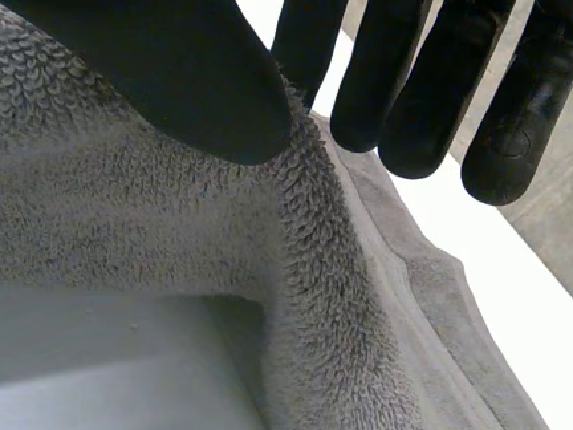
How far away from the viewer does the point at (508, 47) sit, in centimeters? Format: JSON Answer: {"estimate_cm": 69.3}
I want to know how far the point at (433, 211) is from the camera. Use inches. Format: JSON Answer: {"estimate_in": 21.1}
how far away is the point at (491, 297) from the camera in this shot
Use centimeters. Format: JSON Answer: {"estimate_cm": 47.0}
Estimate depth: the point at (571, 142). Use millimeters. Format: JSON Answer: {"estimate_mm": 637}
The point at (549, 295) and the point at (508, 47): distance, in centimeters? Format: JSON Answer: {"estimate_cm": 34.5}
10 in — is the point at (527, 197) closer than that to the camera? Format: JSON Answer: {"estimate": false}
